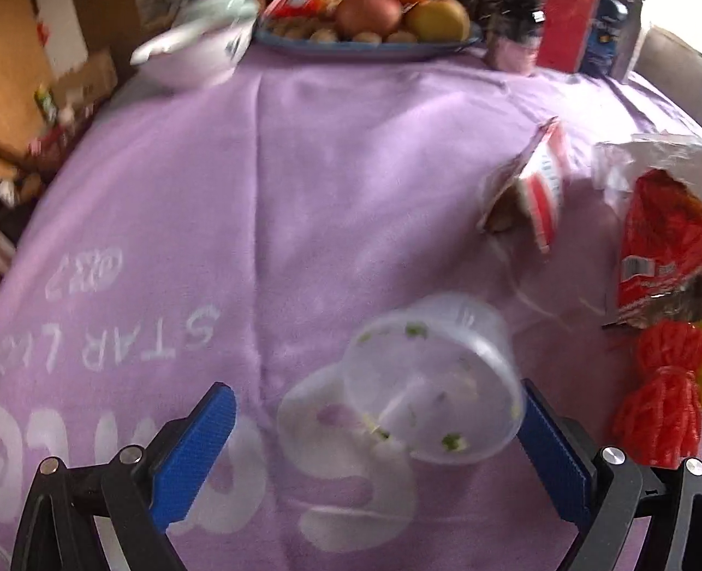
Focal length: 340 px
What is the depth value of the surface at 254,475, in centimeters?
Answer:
Around 10.7 centimeters.
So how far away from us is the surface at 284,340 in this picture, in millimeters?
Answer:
137 millimeters from the camera.
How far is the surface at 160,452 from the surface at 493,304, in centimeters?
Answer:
Straight line: 14.0 centimeters.
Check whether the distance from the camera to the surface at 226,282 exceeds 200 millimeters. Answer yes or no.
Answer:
No
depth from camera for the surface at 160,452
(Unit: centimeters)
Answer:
Approximately 6.9 centimeters.
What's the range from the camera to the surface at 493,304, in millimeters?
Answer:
143 millimeters, roughly.
